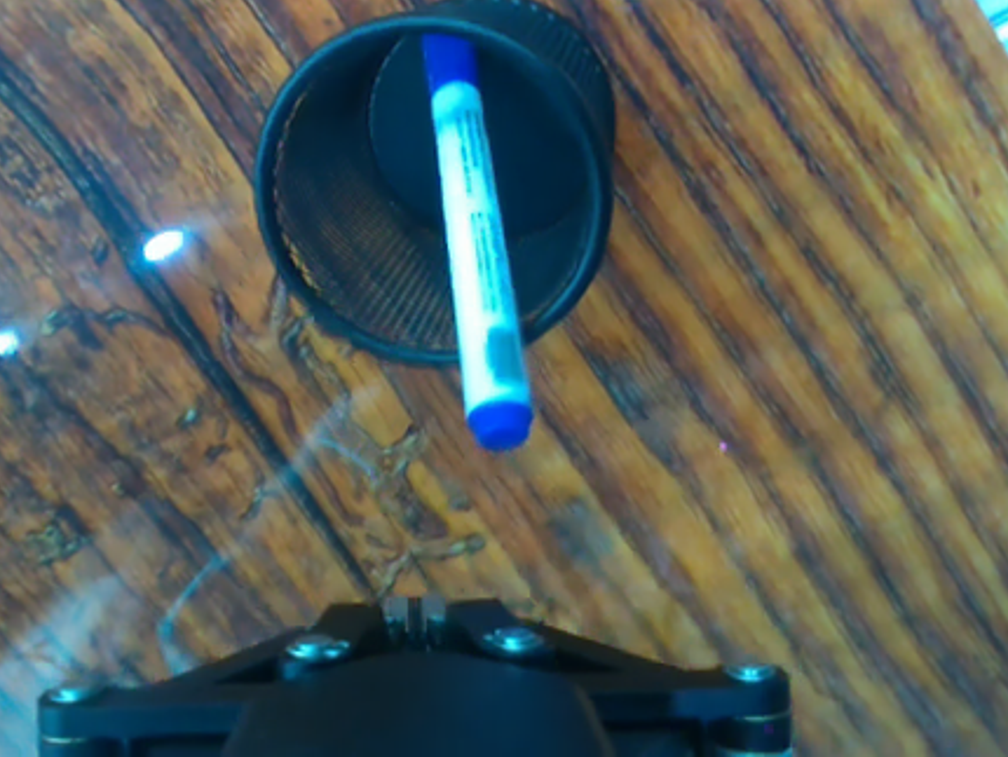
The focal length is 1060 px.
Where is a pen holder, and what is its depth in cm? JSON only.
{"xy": [345, 167], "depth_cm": 33.0}
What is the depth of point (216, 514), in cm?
42.8
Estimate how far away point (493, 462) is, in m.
0.395
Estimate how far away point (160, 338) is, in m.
0.403
